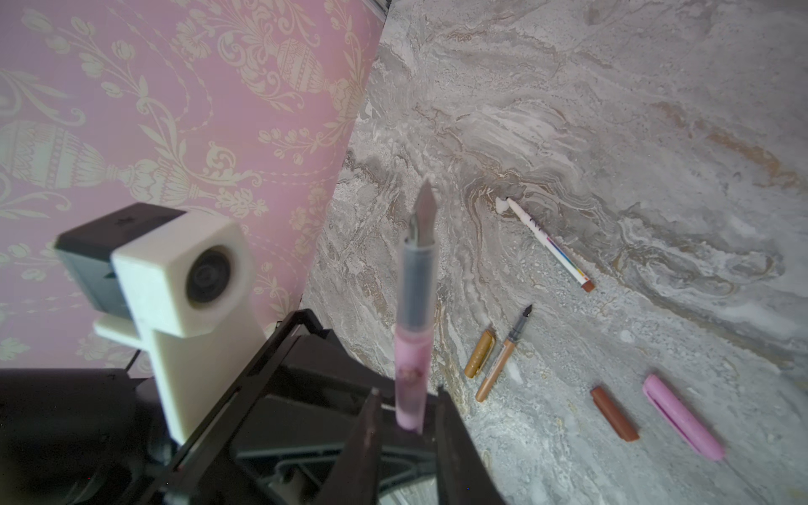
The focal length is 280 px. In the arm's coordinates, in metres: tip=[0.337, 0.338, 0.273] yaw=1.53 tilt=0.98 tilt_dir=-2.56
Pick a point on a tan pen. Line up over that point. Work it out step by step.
Tan pen: at (503, 354)
Spot straight below the gripper: (573, 356)
Error right in the picture ~ -0.066 m
Error up in the picture ~ 0.000 m
Picture right, in the arm's axes = (cos(yaw), sin(yaw)) = (cos(1.53), sin(1.53)) = (0.041, 0.999)
Picture up, in the arm's axes = (-sin(yaw), cos(yaw)) = (-0.999, 0.041)
Move = error right * picture right + error up * picture up = -0.066 * (0.041, 0.999) + 0.000 * (-0.999, 0.041) = (-0.003, -0.066) m
Target = tip + move = (0.337, 0.338) + (-0.003, -0.066) = (0.334, 0.272) m
Length of the move = sqrt((-0.003)**2 + (-0.066)**2) = 0.066 m
Lined up before the move (within 0.02 m)? 0.066 >= 0.02, so no
